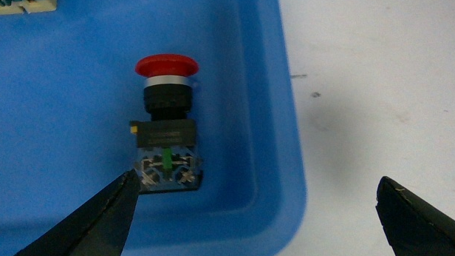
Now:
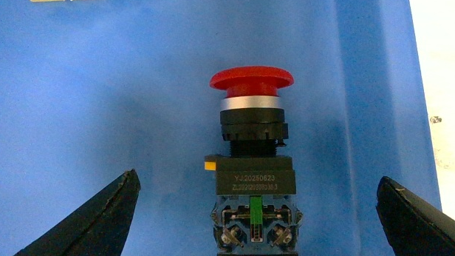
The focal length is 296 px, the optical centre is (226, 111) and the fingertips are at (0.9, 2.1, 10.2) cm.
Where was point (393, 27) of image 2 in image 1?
[268, 29]
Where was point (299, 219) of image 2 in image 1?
[199, 163]
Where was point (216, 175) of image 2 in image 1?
[136, 134]
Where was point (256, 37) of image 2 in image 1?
[178, 39]
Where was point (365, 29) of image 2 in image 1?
[254, 32]
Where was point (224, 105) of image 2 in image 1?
[145, 84]
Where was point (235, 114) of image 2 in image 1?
[152, 89]
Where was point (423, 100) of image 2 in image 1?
[288, 78]
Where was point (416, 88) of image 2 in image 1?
[283, 69]
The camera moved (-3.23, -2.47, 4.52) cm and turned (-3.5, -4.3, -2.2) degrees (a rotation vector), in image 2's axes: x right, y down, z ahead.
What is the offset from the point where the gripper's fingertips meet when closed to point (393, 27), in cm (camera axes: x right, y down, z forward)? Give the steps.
Match in image 1: (268, 29)
Lens distortion: small
With the camera's turn undone = (268, 29) rotated by (3.5, 4.3, 2.2) degrees = (296, 10)
Shift in x = 296 - 393 = -97 px
Pixels from centre = 296 - 226 = 70 px
Depth = (focal length × move right - pixels from centre × move ahead) / shift = (296 × (-3.23) - 70 × 4.52) / (-97) = (-956.08 - 316.4) / (-97) = -1272.48 / (-97) = 13.1 cm
Right of the camera = (x - centre x) × depth / focal length = (393 - 226) × 13.1 / 296 = 7.4 cm
Down from the camera = (y - centre y) × depth / focal length = (27 - 111) × 13.1 / 296 = -3.7 cm
Offset = (right, down, depth) - fingertips = (7.4, -3.7, 13.1) - (0.9, 2.1, 10.2) = (6.5, -5.8, 2.9) cm
Between the fingers? no
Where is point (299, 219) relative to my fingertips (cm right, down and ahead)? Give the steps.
Match in image 1: (199, 163)
Lens distortion: small
With the camera's turn undone = (199, 163) rotated by (3.5, 4.3, 2.2) degrees = (220, 144)
Shift in x = 220 - 299 = -79 px
Pixels from centre = 220 - 226 = -6 px
Depth = (focal length × move right - pixels from centre × move ahead) / shift = (296 × (-3.23) - (-6) × 4.52) / (-79) = (-956.08 - (-27.12)) / (-79) = -928.96 / (-79) = 11.8 cm
Right of the camera = (x - centre x) × depth / focal length = (299 - 226) × 11.8 / 296 = 2.9 cm
Down from the camera = (y - centre y) × depth / focal length = (219 - 111) × 11.8 / 296 = 4.3 cm
Offset = (right, down, depth) - fingertips = (2.9, 4.3, 11.8) - (0.9, 2.1, 10.2) = (2.0, 2.2, 1.6) cm
Between the fingers? no
